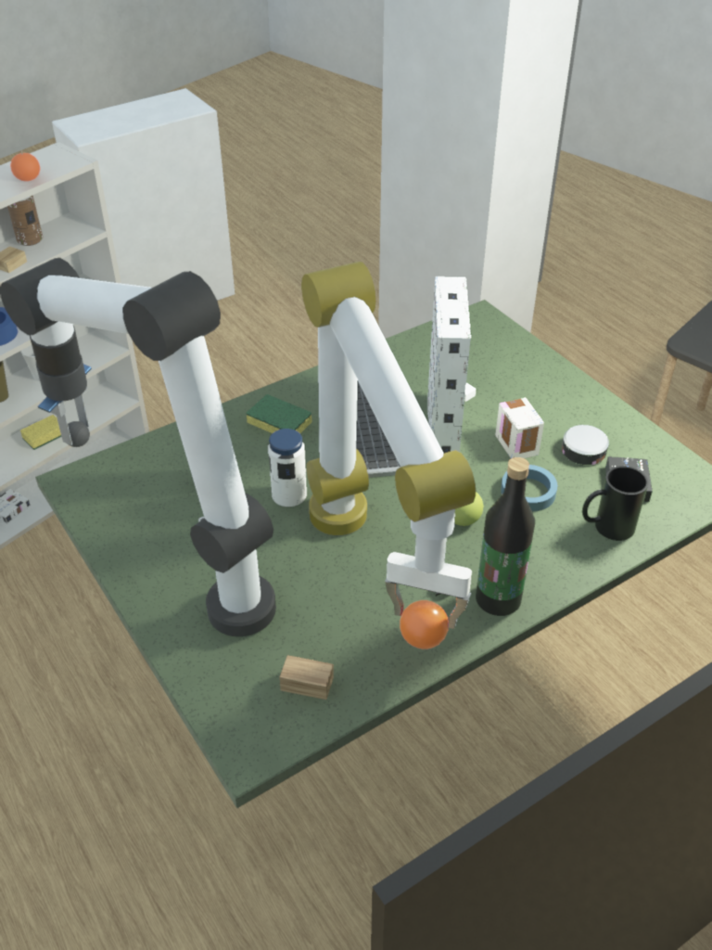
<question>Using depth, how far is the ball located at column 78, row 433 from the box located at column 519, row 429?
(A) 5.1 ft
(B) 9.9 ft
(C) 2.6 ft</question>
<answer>(C)</answer>
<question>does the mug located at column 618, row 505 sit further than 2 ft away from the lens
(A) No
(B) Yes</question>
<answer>(B)</answer>
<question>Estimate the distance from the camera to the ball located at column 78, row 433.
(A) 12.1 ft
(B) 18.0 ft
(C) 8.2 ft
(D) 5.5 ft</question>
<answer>(D)</answer>
